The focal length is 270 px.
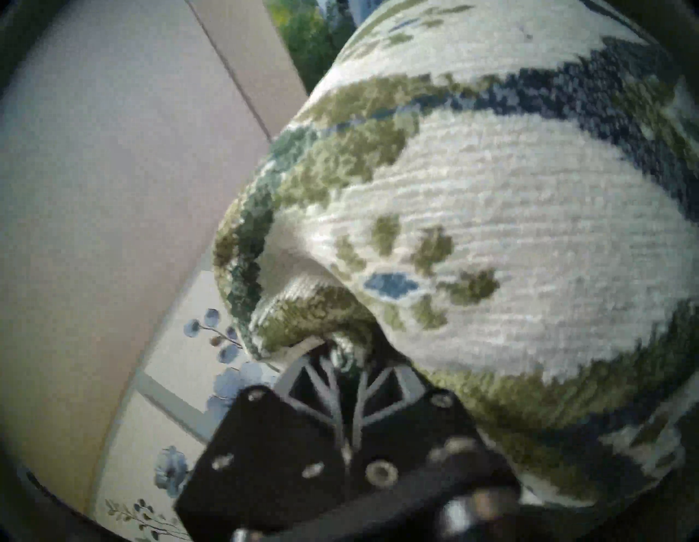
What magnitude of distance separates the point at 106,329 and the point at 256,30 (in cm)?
183.3

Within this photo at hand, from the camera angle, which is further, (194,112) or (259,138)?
(259,138)

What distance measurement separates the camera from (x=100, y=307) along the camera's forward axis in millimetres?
1101

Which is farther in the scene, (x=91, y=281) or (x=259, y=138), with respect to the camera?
(x=259, y=138)

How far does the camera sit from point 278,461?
58 millimetres

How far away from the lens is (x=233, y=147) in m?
1.696

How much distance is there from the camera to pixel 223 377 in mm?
1075

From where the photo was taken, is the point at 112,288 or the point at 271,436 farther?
the point at 112,288

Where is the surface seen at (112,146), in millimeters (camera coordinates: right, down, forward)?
(-1146, -611, 1054)

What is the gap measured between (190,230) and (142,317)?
56.7cm

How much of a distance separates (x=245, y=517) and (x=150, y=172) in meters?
1.689

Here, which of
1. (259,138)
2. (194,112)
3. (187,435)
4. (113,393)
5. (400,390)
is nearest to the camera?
(400,390)

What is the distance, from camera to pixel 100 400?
3.546ft

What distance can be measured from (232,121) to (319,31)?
0.802 meters

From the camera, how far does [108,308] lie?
3.721 feet

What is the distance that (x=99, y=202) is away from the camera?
3.449ft

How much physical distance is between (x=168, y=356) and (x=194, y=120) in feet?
4.398

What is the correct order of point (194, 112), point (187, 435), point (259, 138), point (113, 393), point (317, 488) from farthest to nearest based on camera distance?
point (259, 138), point (194, 112), point (113, 393), point (187, 435), point (317, 488)

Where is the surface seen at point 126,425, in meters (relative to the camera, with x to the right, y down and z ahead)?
(-1.118, 0.769, 1.092)

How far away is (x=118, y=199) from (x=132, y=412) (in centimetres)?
107.5

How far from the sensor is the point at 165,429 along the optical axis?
1020mm

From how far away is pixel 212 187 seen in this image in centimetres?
160.1

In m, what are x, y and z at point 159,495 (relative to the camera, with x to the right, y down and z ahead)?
(-0.792, 0.933, 0.851)
